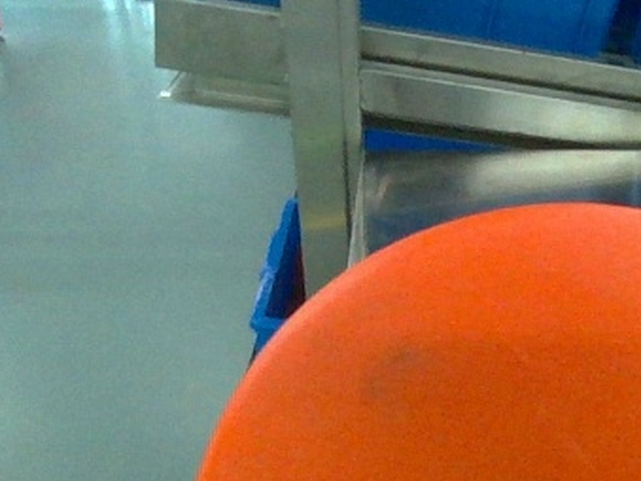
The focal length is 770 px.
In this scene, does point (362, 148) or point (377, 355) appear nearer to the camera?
point (377, 355)

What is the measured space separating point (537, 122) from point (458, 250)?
666 millimetres

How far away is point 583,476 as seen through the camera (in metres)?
0.062

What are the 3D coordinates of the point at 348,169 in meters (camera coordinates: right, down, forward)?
(0.028, -0.068, 0.740)

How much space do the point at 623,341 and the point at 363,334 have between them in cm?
2.5

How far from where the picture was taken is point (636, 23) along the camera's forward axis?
2.730 feet

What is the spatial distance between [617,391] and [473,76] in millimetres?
702

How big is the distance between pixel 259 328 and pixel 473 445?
3.036ft

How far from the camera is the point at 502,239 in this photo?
84 millimetres

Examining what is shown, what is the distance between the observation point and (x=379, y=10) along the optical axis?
814 millimetres

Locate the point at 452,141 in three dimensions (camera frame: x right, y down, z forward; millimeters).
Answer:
(131, -99, 752)

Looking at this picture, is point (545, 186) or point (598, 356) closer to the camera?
point (598, 356)

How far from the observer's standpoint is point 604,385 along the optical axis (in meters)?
0.066

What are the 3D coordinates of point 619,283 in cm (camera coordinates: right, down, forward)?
(3.1, 0.4, 7.5)

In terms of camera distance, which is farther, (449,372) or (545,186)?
(545,186)

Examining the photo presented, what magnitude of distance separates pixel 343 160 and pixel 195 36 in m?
0.175

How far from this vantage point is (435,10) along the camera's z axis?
80.5cm

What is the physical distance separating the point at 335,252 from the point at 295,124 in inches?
5.79

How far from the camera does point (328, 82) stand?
27.42 inches

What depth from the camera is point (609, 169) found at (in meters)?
0.666

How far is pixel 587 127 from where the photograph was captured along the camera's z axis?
27.93 inches
